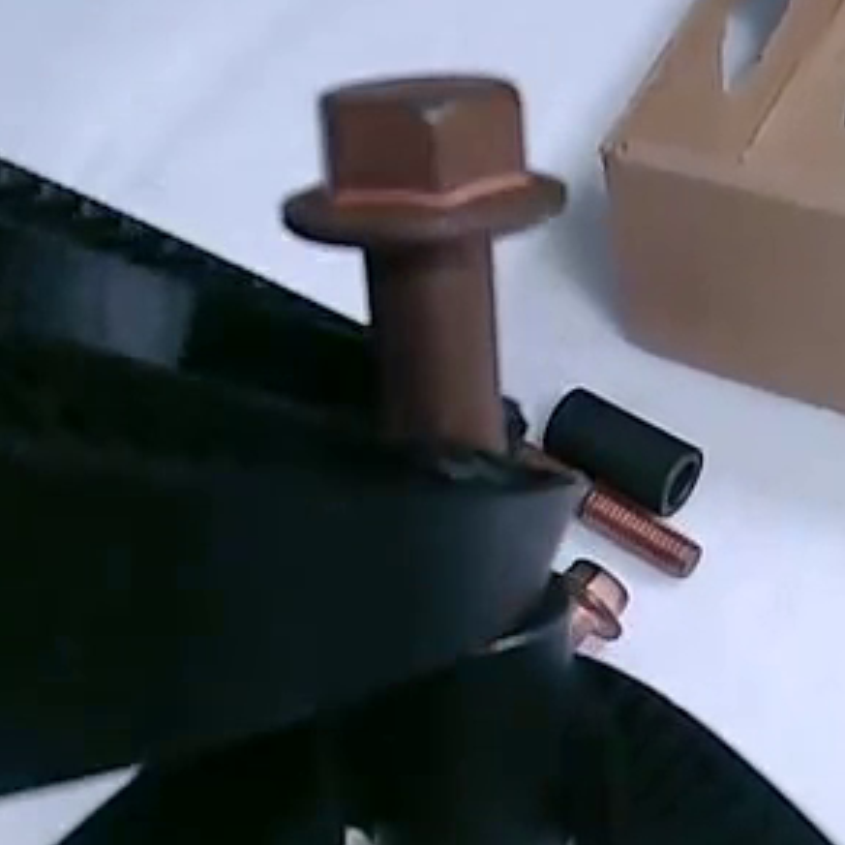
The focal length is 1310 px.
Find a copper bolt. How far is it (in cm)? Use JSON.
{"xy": [428, 161], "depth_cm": 9.6}
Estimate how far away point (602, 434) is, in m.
0.305
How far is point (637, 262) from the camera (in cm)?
30.3
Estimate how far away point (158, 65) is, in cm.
44.4
